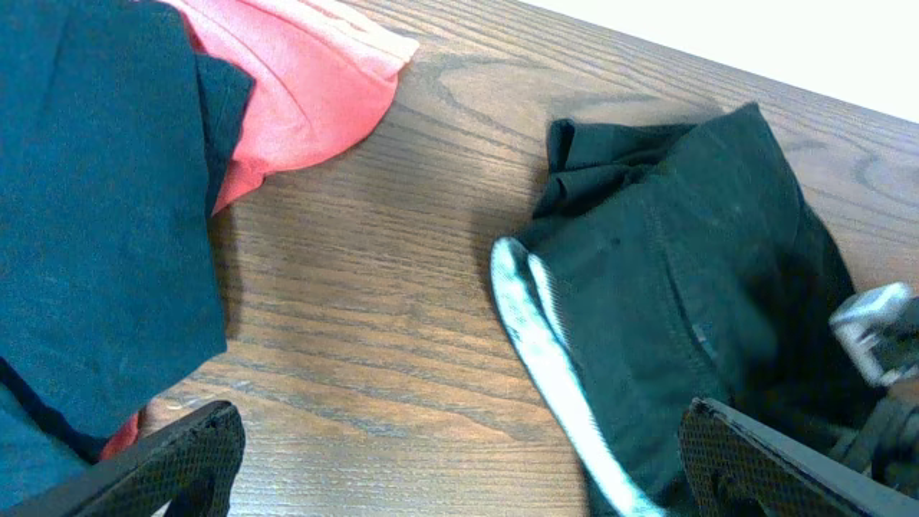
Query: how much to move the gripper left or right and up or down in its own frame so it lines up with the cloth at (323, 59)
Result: Move the gripper 9.4 centimeters left and 5.5 centimeters up.
